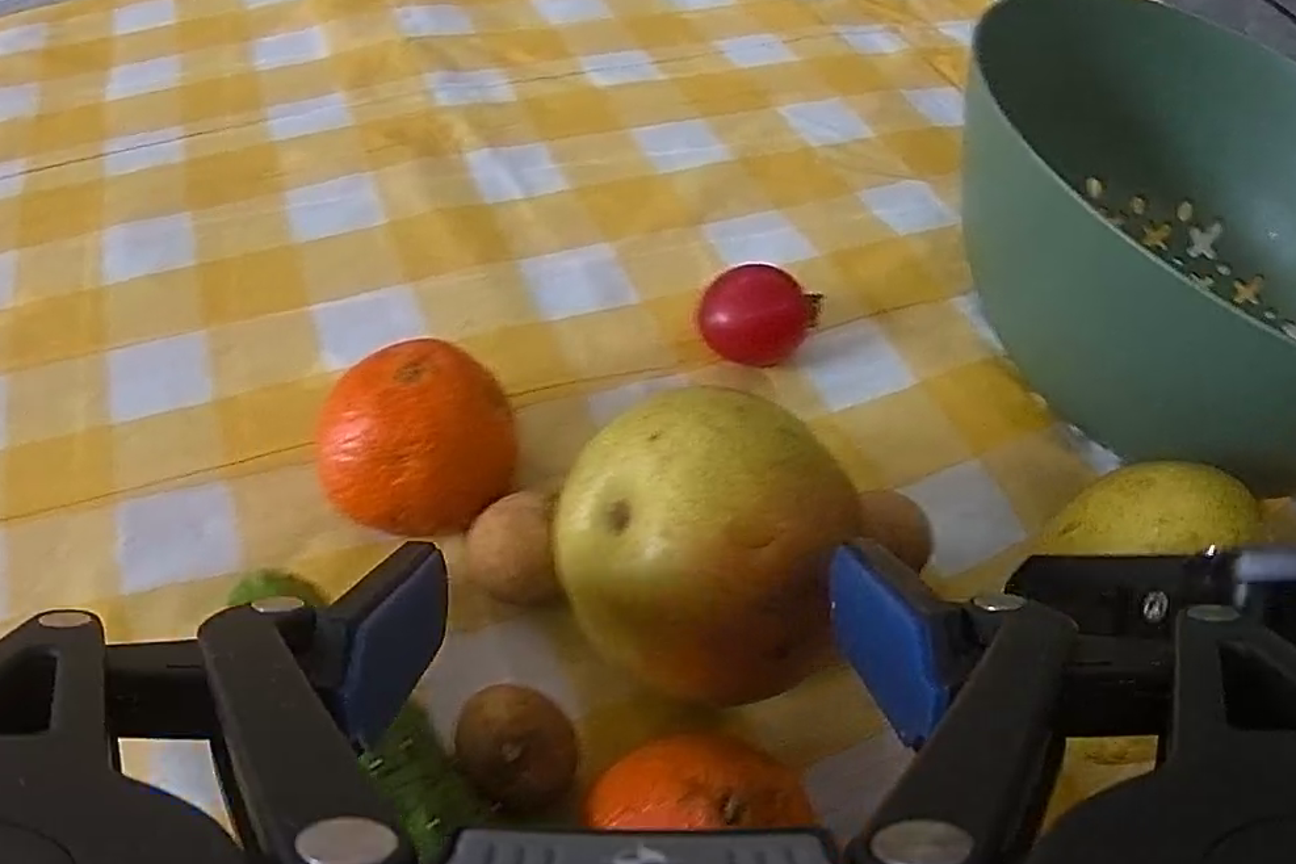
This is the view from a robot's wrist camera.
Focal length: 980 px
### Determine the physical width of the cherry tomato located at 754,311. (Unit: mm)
The cherry tomato located at 754,311: about 30 mm.

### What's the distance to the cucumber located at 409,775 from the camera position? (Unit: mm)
The camera is 149 mm from the cucumber located at 409,775.

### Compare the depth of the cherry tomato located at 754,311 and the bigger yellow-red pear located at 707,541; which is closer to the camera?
The bigger yellow-red pear, it seems.

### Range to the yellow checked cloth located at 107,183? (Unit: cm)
Around 30.2 cm.

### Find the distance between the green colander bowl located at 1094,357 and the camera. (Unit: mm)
Roughly 229 mm from the viewpoint.

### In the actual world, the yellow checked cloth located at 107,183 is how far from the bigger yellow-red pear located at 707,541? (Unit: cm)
About 25.5 cm, straight-line.

